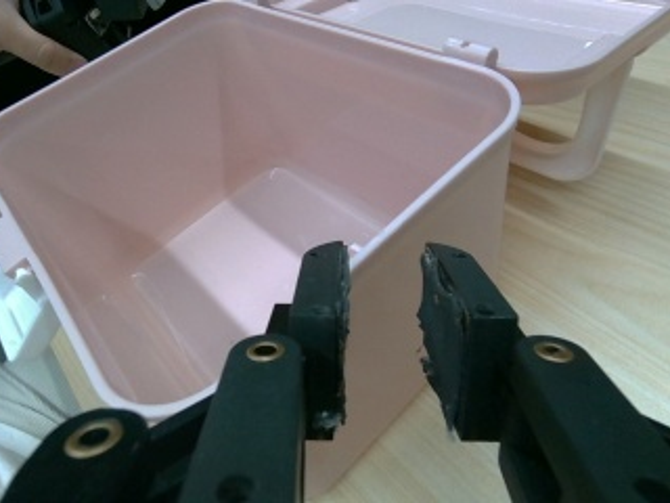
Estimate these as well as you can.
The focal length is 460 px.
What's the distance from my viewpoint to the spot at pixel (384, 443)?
around 21.1 centimeters
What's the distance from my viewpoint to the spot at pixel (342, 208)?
around 31.0 centimeters
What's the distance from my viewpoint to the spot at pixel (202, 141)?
around 30.9 centimeters
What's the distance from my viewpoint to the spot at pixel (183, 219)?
around 32.7 centimeters
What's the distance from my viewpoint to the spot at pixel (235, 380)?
around 6.3 centimeters
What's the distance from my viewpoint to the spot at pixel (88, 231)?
around 27.9 centimeters
